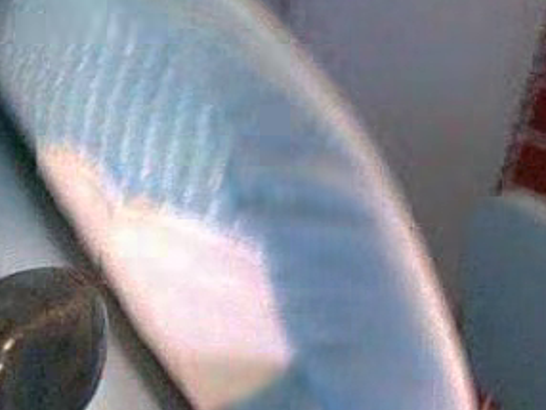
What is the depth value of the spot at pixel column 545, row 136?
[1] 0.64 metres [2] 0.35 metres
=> [1]
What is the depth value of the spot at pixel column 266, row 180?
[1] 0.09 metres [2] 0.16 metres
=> [2]
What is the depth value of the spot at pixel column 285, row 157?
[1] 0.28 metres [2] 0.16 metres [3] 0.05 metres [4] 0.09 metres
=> [2]
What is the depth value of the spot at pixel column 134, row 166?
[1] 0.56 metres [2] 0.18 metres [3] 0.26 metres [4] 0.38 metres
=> [2]
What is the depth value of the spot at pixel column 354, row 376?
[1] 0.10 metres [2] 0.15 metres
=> [2]
